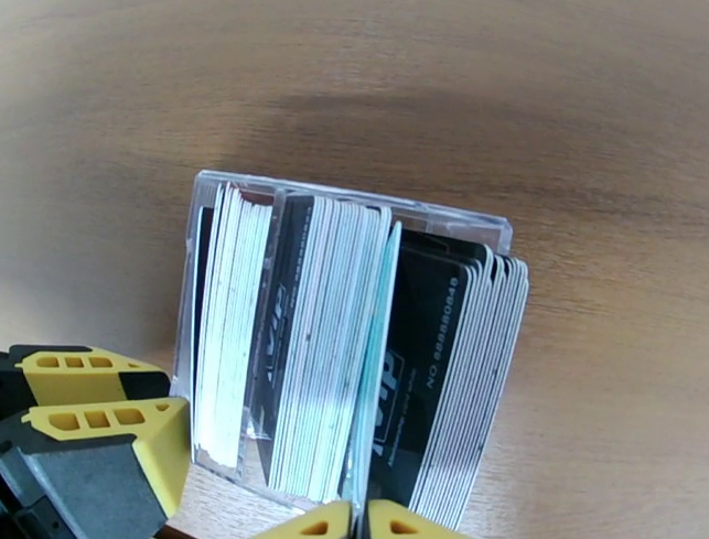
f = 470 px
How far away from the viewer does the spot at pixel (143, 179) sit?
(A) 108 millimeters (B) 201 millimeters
(B)
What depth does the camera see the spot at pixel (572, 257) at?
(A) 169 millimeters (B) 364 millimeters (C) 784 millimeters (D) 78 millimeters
(A)
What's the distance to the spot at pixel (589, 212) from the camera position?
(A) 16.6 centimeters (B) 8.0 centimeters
(A)
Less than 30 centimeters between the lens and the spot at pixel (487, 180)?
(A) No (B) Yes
(B)
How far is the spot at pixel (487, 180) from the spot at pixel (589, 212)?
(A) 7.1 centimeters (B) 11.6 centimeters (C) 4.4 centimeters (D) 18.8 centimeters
(C)
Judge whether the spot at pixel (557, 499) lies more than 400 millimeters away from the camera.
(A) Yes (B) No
(B)
